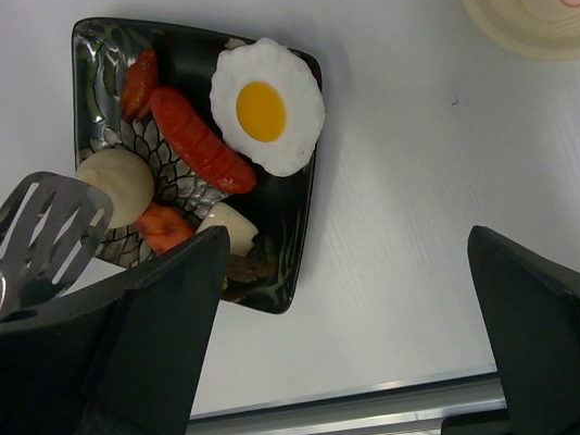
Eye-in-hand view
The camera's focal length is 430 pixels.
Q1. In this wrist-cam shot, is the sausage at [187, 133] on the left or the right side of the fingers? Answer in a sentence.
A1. For alignment with the sausage at [187, 133], the direction of travel is left.

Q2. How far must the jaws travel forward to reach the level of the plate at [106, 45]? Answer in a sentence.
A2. Along where the gripper points, the separation between its tips and the plate at [106, 45] is 18 centimeters.

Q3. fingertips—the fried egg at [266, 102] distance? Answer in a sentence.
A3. The gap between the jaw tips and the fried egg at [266, 102] is about 15 centimeters.

